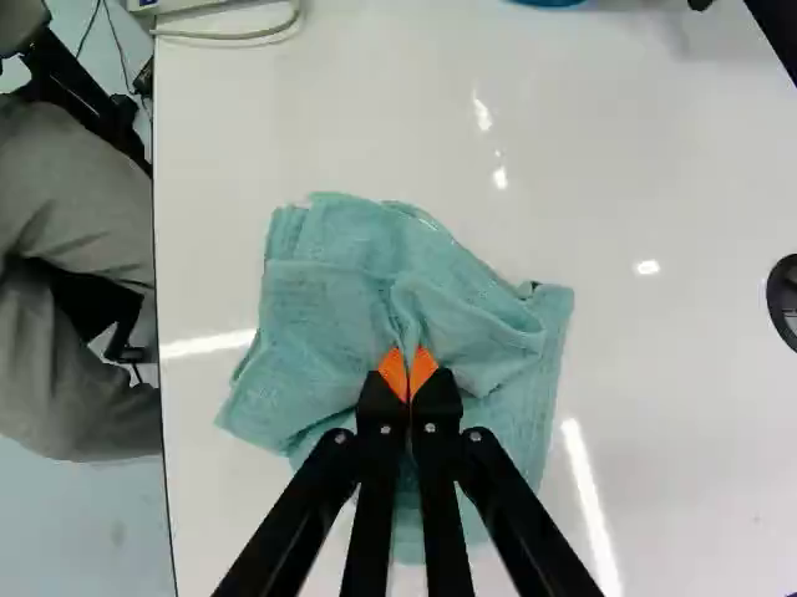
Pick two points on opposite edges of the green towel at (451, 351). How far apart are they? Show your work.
Actual size ≈ 19.3 cm
Endpoints: (259, 319), (557, 370)
Apparent size = sqrt((557 - 259)^2 + (370 - 319)^2) = 302 px
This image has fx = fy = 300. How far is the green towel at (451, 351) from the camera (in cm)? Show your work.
Distance from the camera = focal length * actual size / apparent size = 300 * 19.3 / 302 = 19.2 cm
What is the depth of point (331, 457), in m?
0.116
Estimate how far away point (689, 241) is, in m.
0.230
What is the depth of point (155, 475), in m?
0.889
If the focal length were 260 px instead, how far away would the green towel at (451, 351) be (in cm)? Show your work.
Distance from the camera = focal length * actual size / apparent size = 260 * 19.3 / 302 = 16.6 cm
